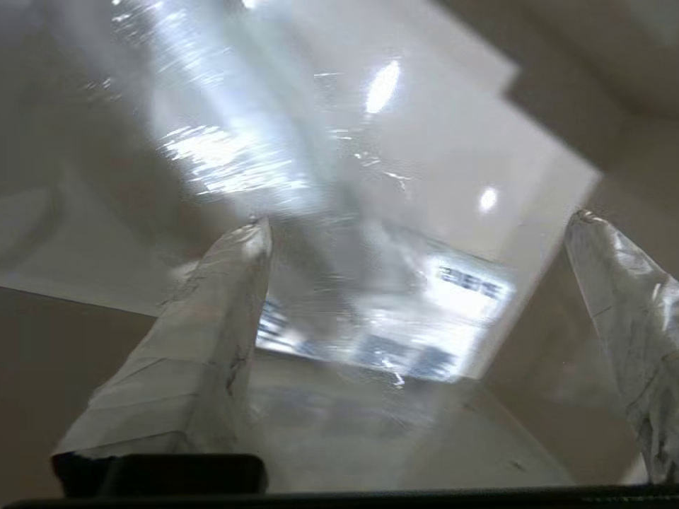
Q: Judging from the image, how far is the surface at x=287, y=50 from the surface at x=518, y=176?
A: About 19.5cm.
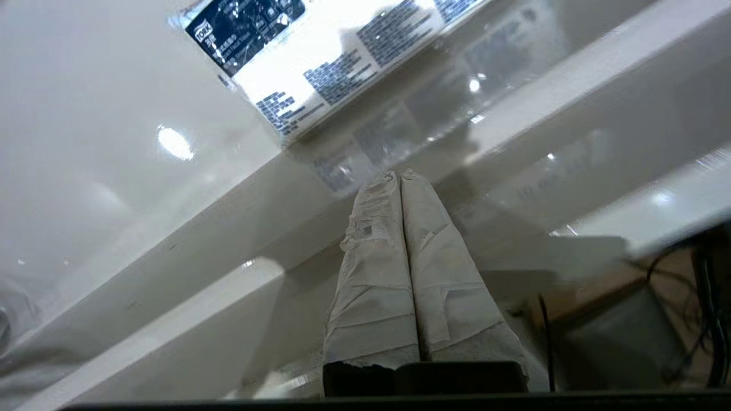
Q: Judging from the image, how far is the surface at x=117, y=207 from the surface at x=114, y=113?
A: About 9.8cm.
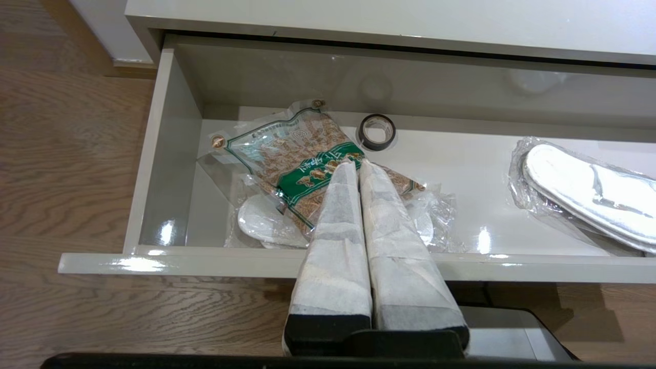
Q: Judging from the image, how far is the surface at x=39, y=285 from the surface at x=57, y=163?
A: About 34.8cm.
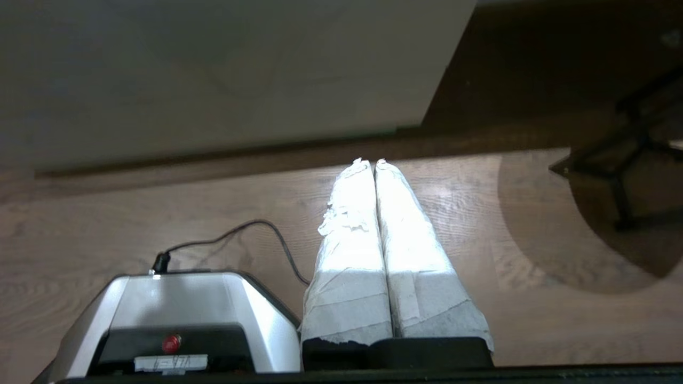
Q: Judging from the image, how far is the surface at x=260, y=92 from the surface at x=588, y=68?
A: About 98.2cm.
